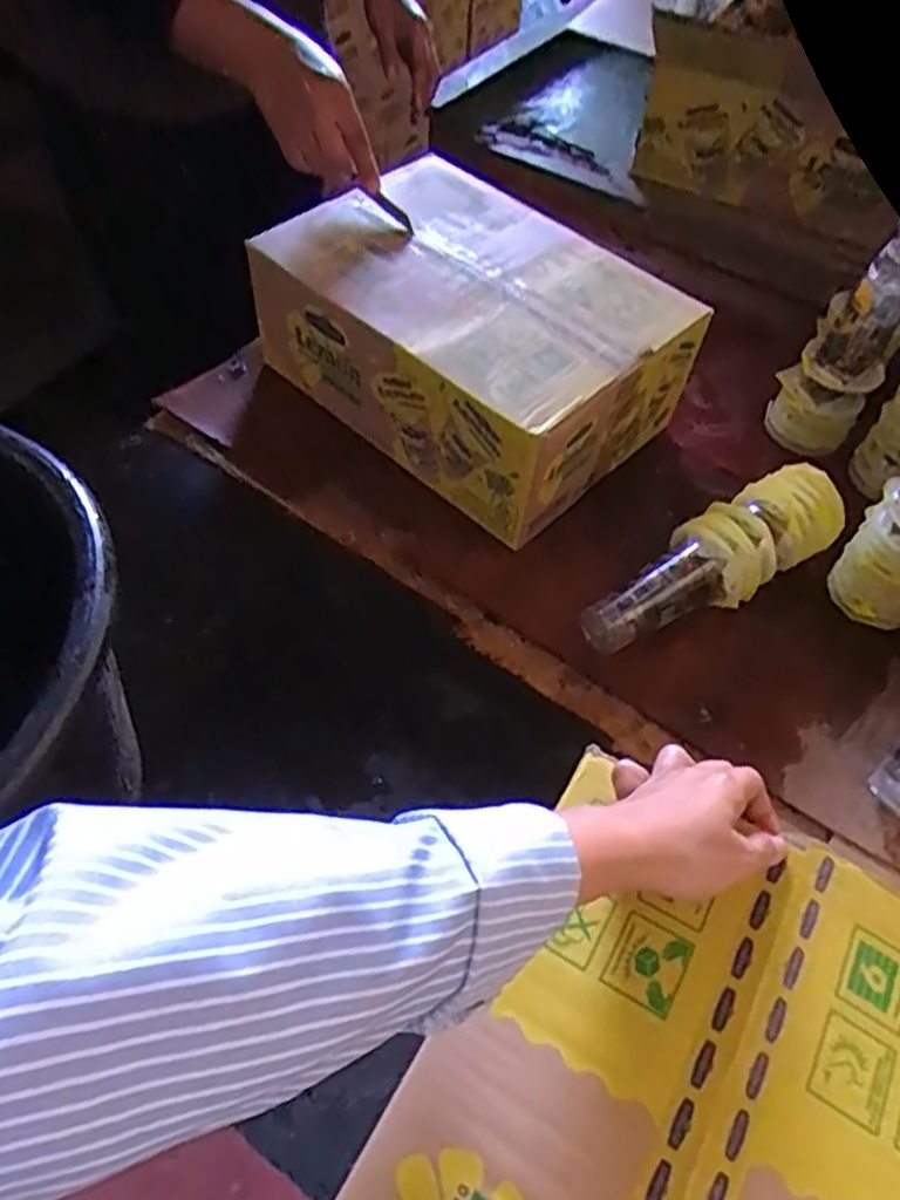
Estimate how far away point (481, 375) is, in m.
0.693
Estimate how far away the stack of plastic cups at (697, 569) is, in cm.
65.6
